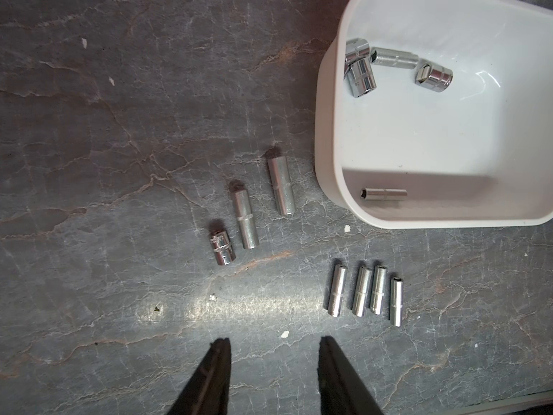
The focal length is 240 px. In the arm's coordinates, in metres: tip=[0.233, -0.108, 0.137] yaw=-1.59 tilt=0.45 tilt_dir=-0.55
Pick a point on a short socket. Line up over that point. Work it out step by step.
Short socket: pixel (222, 247)
Spot straight below the gripper: (239, 259)
Error right in the picture ≈ -0.015 m
Error up in the picture ≈ 0.014 m
Picture right, in the arm's axes = (cos(yaw), sin(yaw)) = (cos(-1.59), sin(-1.59)) = (-0.019, -1.000)
Picture up, in the arm's axes = (-sin(yaw), cos(yaw)) = (1.000, -0.019)
Move = error right × picture right + error up × picture up = -0.015 × (-0.019, -1.000) + 0.014 × (1.000, -0.019) = (0.014, 0.015) m
New position = tip + move = (0.233, -0.108) + (0.014, 0.015) = (0.247, -0.093) m
Length of the move = √(0.014² + 0.015²) = 0.021 m
Lined up before the move (within 0.02 m)? 0.021 ≥ 0.02, so no
